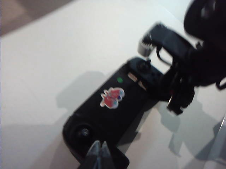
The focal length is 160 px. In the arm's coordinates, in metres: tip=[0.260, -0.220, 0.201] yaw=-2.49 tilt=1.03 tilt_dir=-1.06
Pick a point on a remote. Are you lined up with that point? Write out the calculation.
Remote: at (113, 105)
Going straight down, the gripper lands at: (81, 164)
Gap right in the image ≈ 0.039 m
Gap up in the image ≈ 0.089 m
Image right, in the arm's axes = (cos(yaw), sin(yaw)) = (cos(-2.49), sin(-2.49)) = (-0.795, -0.606)
Image up, in the arm's axes = (-sin(yaw), cos(yaw)) = (0.606, -0.795)
Move = gap right × image right + gap up × image up = 0.039 × (-0.795, -0.606) + 0.089 × (0.606, -0.795) = (0.023, -0.094) m
New position = tip + move = (0.260, -0.220) + (0.023, -0.094) = (0.283, -0.314) m
Length of the move = √(0.023² + (-0.094)²) = 0.097 m
Lined up (within 0.02 m)? 0.097 ≥ 0.02, so no
